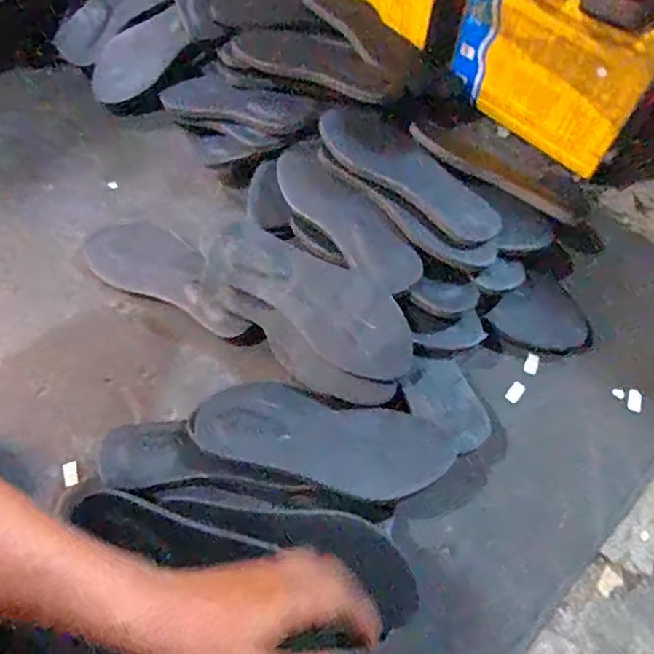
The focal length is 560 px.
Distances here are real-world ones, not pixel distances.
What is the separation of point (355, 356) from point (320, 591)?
265mm

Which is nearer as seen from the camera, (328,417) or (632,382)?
(328,417)

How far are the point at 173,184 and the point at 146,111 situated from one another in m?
0.155

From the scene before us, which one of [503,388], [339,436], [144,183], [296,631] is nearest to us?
[296,631]

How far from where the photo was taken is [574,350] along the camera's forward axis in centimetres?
65.8

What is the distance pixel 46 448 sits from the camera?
59.1 centimetres

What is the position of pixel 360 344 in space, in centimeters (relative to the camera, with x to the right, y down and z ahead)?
(3.5, 1.9, 58.4)

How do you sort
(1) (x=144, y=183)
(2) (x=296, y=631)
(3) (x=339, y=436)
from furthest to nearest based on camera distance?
(1) (x=144, y=183)
(3) (x=339, y=436)
(2) (x=296, y=631)

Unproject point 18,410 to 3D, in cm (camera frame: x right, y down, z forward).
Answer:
(-33.1, 9.0, 60.4)

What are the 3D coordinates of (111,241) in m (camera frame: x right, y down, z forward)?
(-0.268, -0.106, 0.699)

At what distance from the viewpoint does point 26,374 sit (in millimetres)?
626

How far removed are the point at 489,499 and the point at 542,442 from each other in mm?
92

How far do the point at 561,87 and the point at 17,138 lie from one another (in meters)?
0.743

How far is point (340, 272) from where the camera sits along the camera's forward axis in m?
0.593

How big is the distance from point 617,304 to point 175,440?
535 millimetres

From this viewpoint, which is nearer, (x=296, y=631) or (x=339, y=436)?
(x=296, y=631)

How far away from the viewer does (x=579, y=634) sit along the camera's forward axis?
0.537m

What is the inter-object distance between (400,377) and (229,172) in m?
0.349

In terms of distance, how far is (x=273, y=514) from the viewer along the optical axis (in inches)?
20.25

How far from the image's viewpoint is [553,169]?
2.620ft

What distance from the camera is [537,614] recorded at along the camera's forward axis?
543 mm

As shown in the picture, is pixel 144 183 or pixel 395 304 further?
pixel 144 183

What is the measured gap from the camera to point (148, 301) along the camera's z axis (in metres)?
0.663
